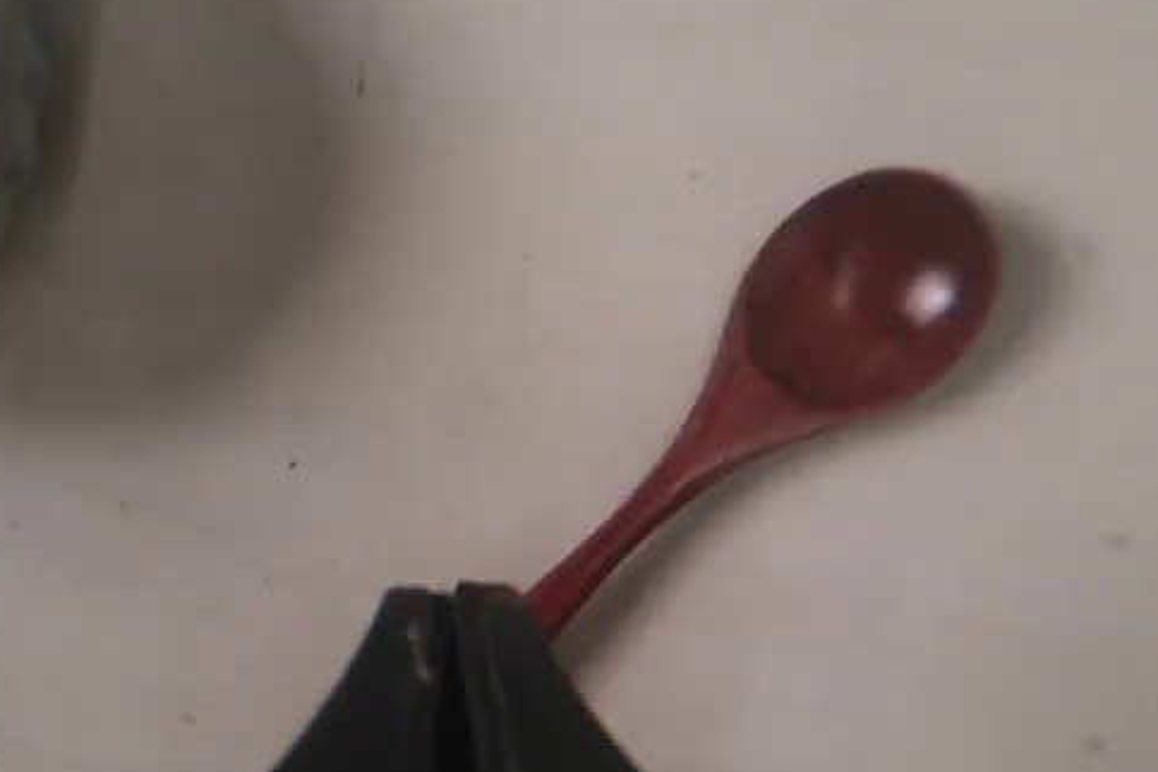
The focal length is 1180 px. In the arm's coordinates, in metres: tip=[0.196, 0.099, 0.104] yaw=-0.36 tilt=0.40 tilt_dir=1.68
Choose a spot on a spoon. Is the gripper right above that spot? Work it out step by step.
Spoon: pixel (873, 286)
Spot straight below the gripper: (558, 518)
Offset right in the image ≈ 0.056 m
Offset up in the image ≈ 0.046 m
Image right, in the arm's axes = (cos(yaw), sin(yaw)) = (cos(-0.36), sin(-0.36)) = (0.936, -0.352)
Image up, in the arm's axes = (-sin(yaw), cos(yaw)) = (0.352, 0.936)
Move = offset right · image right + offset up · image up = 0.056 · (0.936, -0.352) + 0.046 · (0.352, 0.936) = (0.069, 0.023) m
Target = tip + move = (0.196, 0.099) + (0.069, 0.023) = (0.265, 0.122) m
Distance to move = √(0.069² + 0.023²) = 0.073 m
Lined up (within 0.02 m)? 0.073 ≥ 0.02, so no
